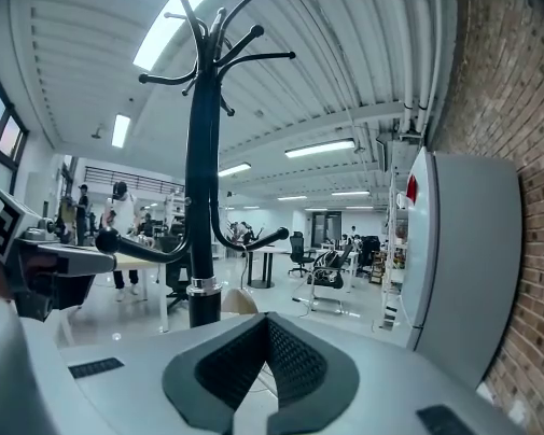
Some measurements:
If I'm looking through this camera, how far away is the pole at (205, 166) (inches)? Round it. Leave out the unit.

9

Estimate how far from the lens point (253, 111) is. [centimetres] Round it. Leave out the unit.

234

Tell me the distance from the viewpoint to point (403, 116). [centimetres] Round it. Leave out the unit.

171

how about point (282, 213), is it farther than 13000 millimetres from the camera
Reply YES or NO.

NO

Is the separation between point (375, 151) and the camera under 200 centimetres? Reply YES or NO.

NO

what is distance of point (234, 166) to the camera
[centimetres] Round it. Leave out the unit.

381

